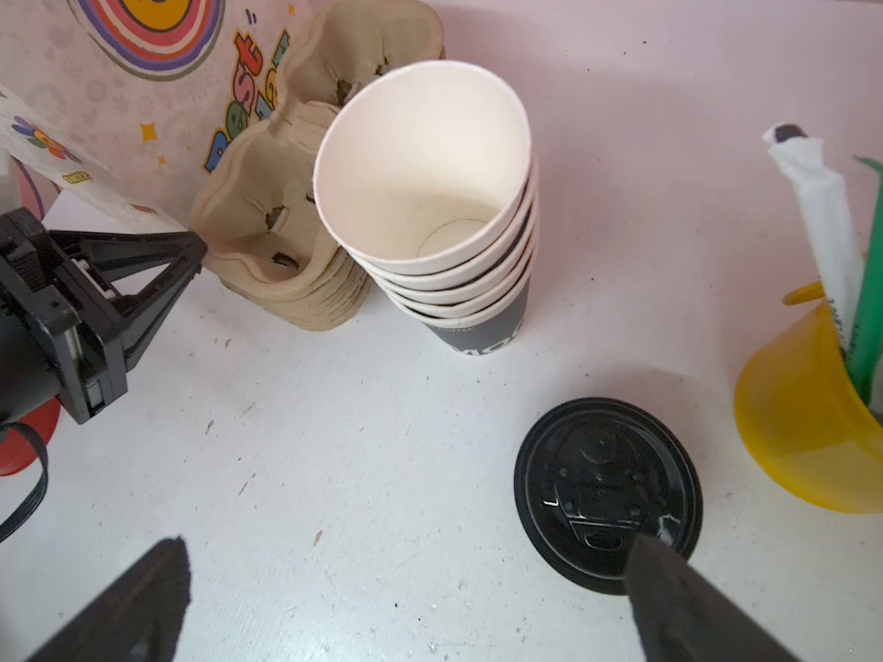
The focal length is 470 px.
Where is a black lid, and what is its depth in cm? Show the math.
Location: (605, 476)
Edge pixels: (528, 535), (682, 447)
Span in the image = √((682 - 528)² + (535 - 447)²) = 177 px
Real span ≈ 9.2 cm
Depth = focal length · real span / span in the image = 470 · 9.2 / 177 = 24.4 cm
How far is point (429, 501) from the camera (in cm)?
31.4
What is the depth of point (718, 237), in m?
0.322
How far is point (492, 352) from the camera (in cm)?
33.6
